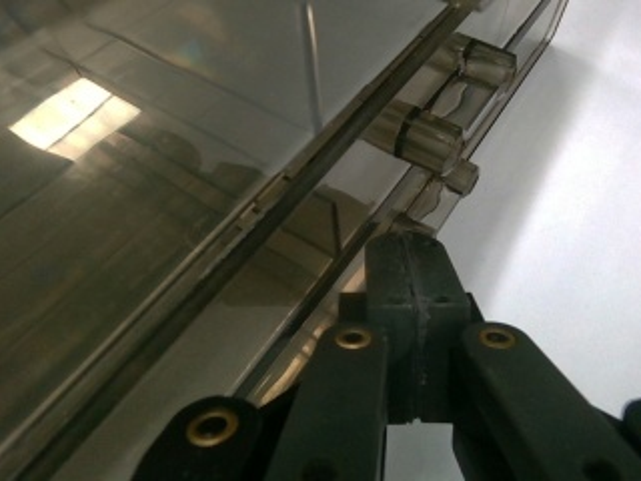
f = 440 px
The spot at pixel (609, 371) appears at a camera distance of 0.106 m.
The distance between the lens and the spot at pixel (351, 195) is 0.075 m.
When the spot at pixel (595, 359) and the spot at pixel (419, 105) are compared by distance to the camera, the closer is the spot at pixel (419, 105).
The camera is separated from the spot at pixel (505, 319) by 0.114 m.
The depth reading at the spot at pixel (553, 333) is 0.112 m.
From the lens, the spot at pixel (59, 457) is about 0.044 m away.
